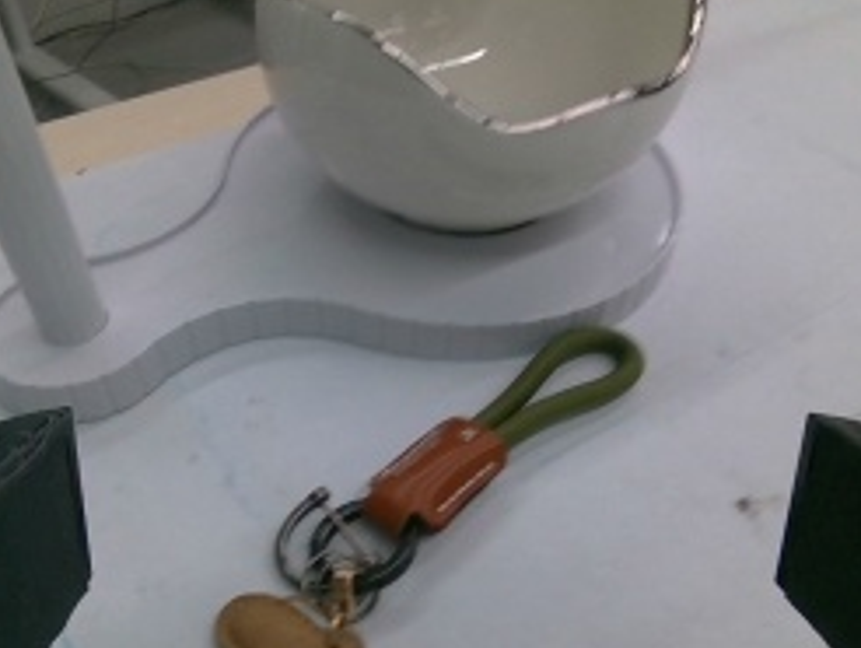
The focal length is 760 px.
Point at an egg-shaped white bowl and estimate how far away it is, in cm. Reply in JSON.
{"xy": [379, 61], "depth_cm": 19.2}
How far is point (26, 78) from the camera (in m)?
1.60
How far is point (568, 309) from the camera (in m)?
0.23
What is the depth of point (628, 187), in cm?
27.7
